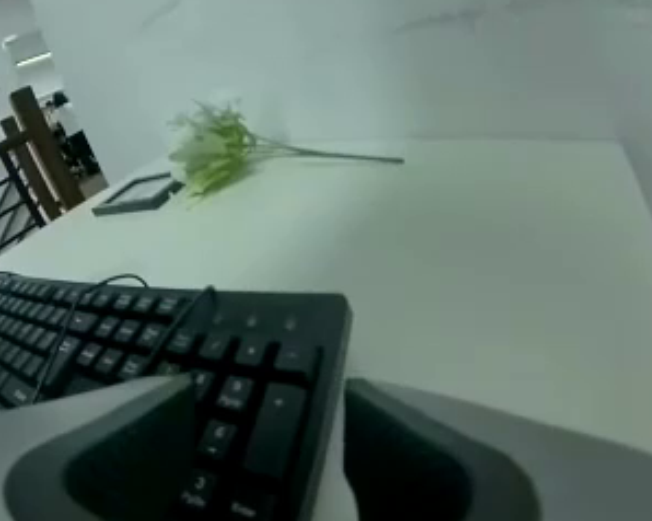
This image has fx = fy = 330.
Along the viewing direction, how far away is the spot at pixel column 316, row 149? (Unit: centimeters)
45.1 cm, roughly.

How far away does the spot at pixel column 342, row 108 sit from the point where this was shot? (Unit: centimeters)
41.6 cm, roughly.

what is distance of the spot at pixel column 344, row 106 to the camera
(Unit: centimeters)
Depth: 41.4 cm.

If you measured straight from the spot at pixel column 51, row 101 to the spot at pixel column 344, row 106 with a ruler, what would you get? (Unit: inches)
Around 224.5 in.

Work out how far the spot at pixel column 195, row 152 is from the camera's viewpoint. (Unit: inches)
14.6 in.

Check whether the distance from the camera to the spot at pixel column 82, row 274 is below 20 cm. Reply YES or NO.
NO

